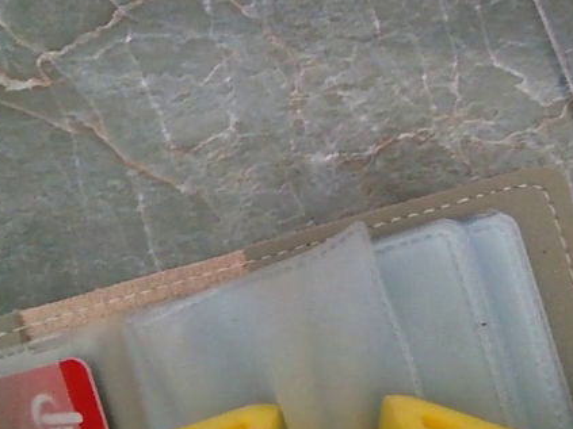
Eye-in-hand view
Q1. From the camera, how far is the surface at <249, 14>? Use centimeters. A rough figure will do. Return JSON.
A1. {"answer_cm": 10}

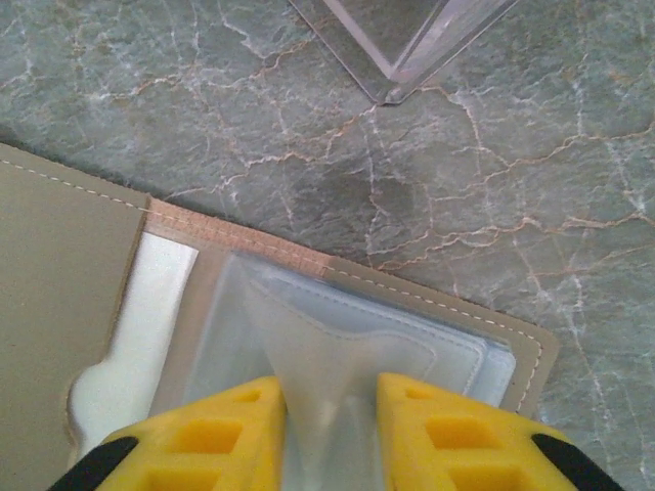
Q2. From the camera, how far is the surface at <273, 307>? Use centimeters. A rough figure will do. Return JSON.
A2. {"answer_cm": 9}

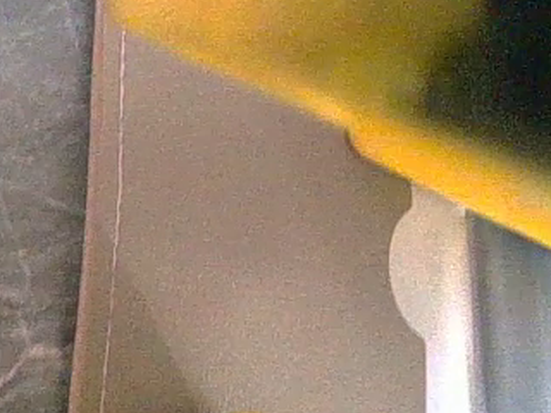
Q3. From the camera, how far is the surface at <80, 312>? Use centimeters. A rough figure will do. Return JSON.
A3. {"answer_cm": 9}

